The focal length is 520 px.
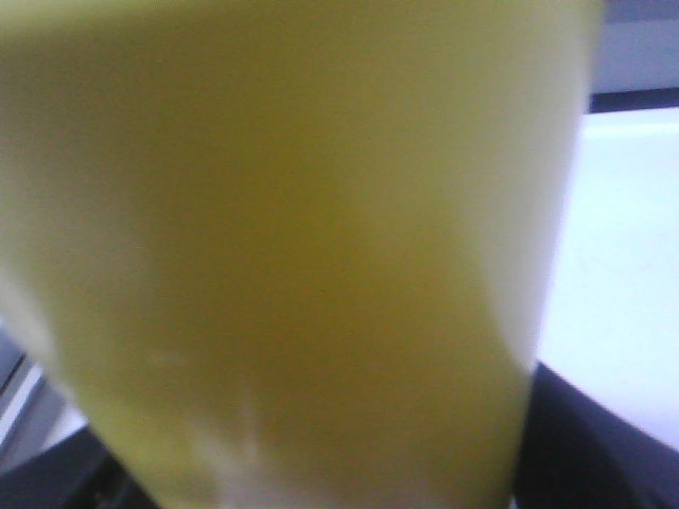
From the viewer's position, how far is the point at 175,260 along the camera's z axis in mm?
64

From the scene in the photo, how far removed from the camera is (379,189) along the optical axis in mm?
69

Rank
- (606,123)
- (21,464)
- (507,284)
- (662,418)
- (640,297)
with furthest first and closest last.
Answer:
(606,123), (640,297), (662,418), (507,284), (21,464)

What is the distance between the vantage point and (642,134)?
10.37 inches

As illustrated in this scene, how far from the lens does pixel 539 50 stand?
0.450 ft

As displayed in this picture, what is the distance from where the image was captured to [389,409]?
66 mm

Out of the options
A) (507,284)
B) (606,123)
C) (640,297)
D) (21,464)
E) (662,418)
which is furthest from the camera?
(606,123)

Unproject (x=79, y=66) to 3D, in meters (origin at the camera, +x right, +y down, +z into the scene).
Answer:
(-0.033, -0.023, 0.068)

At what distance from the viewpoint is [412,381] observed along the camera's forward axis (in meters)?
0.069

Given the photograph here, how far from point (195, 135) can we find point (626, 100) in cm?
27.2

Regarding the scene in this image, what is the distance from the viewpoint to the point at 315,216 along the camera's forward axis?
0.065 m

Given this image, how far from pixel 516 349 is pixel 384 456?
0.151 ft

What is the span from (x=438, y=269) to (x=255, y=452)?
1.36 inches

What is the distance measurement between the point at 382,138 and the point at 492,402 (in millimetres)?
40

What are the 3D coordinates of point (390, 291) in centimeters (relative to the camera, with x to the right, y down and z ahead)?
(0.7, 0.6, 6.9)

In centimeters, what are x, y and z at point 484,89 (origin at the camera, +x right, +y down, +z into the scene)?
(2.6, -2.7, 9.2)

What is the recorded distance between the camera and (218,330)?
6.3cm

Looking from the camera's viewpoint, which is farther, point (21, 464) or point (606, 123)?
point (606, 123)

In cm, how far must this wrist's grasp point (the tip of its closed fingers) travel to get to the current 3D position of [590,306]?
11.1

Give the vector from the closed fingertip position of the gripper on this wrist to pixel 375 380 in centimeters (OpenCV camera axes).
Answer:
(0.2, -1.5, -5.1)

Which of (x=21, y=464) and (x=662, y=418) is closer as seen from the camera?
(x=21, y=464)

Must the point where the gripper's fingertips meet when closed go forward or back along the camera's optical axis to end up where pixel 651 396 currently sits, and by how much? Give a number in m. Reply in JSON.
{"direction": "forward", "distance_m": 0.041}

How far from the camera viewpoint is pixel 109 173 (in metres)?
0.065

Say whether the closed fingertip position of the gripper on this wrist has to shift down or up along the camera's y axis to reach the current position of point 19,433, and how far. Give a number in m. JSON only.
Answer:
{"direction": "down", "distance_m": 0.028}
